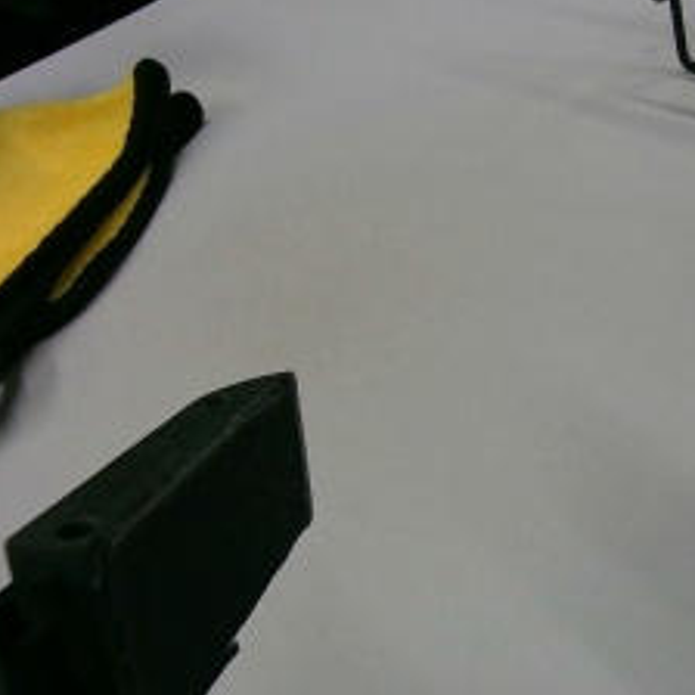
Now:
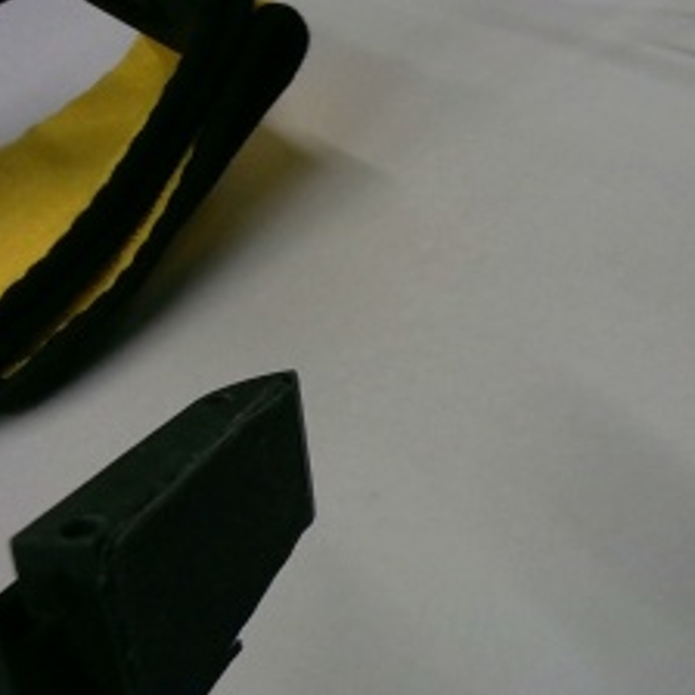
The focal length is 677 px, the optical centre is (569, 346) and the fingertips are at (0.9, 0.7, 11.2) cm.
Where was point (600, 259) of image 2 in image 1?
[569, 289]
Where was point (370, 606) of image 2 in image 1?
[353, 606]
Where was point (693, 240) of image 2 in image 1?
[652, 271]
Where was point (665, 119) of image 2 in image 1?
[629, 164]
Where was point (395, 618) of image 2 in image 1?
[375, 617]
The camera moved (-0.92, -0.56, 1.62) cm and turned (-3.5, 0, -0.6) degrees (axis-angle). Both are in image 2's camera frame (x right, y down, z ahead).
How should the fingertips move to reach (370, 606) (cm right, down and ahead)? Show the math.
Match in image 1: (353, 606)
Lens distortion: small
Corrected for the turn = (353, 606) rotated by (3.5, 0, 0.6) degrees = (355, 557)
Parallax in y = 557 − 606 = -49 px
Pixels from centre = 557 − 346 = 211 px
Depth = (focal length × move down − pixels from centre × move ahead) / parallax = (677 × (-0.56) − 211 × 1.62) / (-49) = (-379.12 − 341.82) / (-49) = -720.94 / (-49) = 14.7 cm
Right of the camera = (x − centre x) × depth / focal length = (370 − 569) × 14.7 / 677 = -4.3 cm
Down from the camera = (y − centre y) × depth / focal length = (606 − 346) × 14.7 / 677 = 5.6 cm
Offset = (right, down, depth) − fingertips = (-4.3, 5.6, 14.7) − (0.9, 0.7, 11.2) = (-5.2, 4.9, 3.5) cm
If I closed now, would that point be between the fingertips? no
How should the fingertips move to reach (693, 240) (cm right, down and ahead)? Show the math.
Match in image 1: (652, 271)
Lens distortion: small
Corrected for the turn = (652, 271) rotated by (3.5, 0, 0.6) degrees = (654, 230)
Parallax in x = 654 − 693 = -39 px
Pixels from centre = 654 − 569 = 85 px
Depth = (focal length × move right − pixels from centre × move ahead) / parallax = (677 × (-0.92) − 85 × 1.62) / (-39) = (-622.84 − 137.7) / (-39) = -760.54 / (-39) = 19.5 cm
Right of the camera = (x − centre x) × depth / focal length = (693 − 569) × 19.5 / 677 = 3.6 cm
Down from the camera = (y − centre y) × depth / focal length = (240 − 346) × 19.5 / 677 = -3.1 cm
Offset = (right, down, depth) − fingertips = (3.6, -3.1, 19.5) − (0.9, 0.7, 11.2) = (2.7, -3.8, 8.3) cm
If I closed now, would that point be between the fingertips? no
